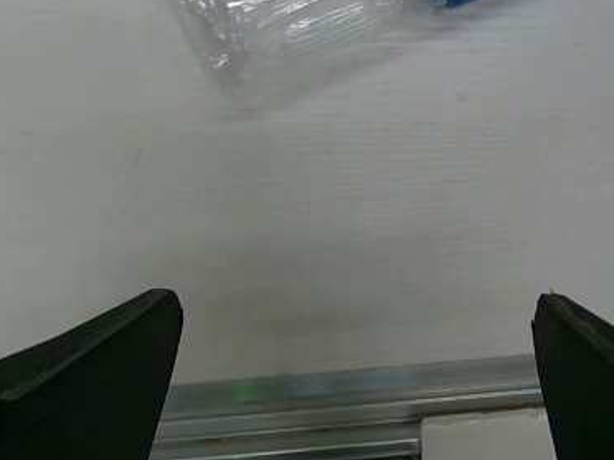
- At what distance from the camera does point (50, 322) appear? Answer in mm.
= 318
- If I'm looking through this camera, how far away is point (231, 228)? Answer in mm.
= 303
- Estimate the distance from the camera to point (20, 106). Answer in mm.
= 290
- How far away does point (200, 299) sit from the point where this was shot? Answer in mm.
= 314
- distance from point (71, 55) to point (231, 228)? Answer in mm.
= 99
- Quick one: depth of point (71, 55)? Answer in mm.
= 283
- does point (510, 282) sit further than 160 millimeters away from the lens
(yes/no)
= Yes.
